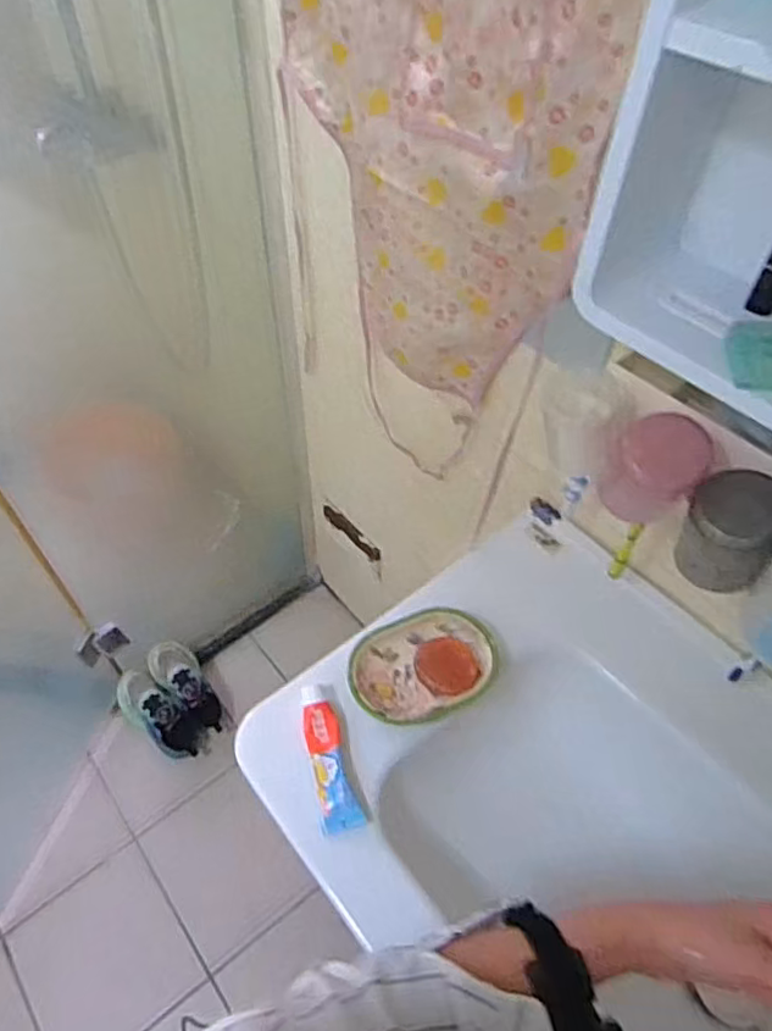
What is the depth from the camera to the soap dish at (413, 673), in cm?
71.6
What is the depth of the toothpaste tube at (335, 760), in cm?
67.9
